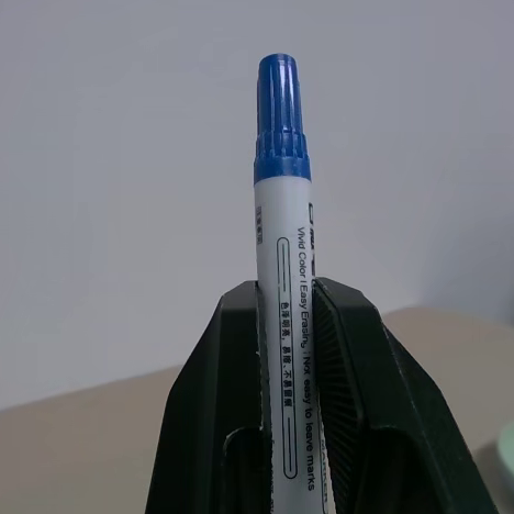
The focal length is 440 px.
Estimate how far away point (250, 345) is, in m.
0.070
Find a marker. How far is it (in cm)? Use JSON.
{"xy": [281, 167], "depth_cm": 9.4}
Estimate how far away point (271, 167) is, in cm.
9.4
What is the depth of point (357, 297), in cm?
8.2
